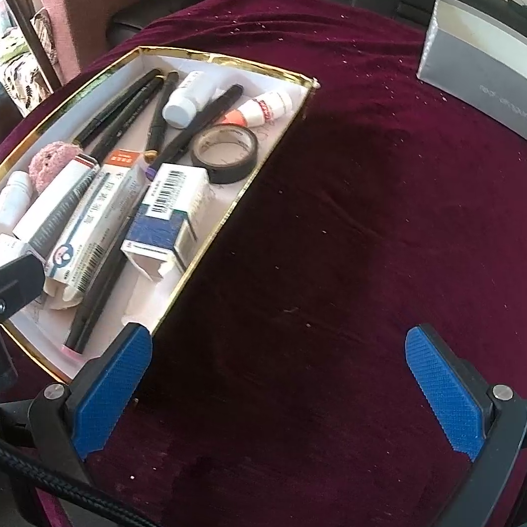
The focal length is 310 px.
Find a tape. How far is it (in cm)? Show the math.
Location: (226, 150)
Opposite edges: (191, 155), (257, 152)
Apparent span = √((257 − 191)² + (155 − 152)²) = 66 px
Actual span ≈ 5.4 cm
Distance = focal length × actual span / apparent span = 310 × 5.4 / 66 = 25.4 cm
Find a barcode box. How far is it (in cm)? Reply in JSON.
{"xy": [166, 233], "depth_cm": 17.7}
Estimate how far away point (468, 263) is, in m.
0.228
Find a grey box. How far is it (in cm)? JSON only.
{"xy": [475, 58], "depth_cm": 30.6}
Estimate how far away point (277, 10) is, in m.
0.448
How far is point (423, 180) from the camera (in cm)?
26.9
